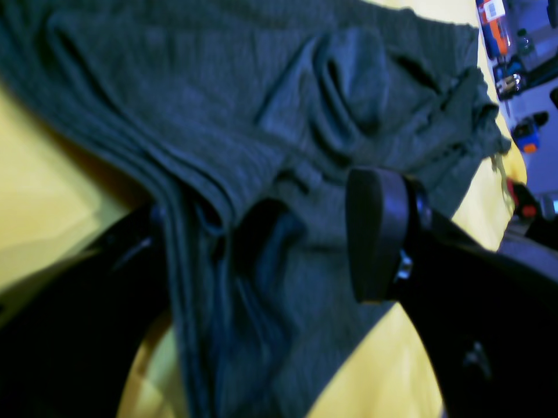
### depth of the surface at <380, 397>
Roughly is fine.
0.18 m

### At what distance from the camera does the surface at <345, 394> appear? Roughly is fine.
0.16 m

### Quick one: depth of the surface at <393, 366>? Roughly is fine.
0.19 m

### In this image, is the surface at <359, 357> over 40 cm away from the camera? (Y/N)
N

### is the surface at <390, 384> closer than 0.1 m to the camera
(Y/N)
N

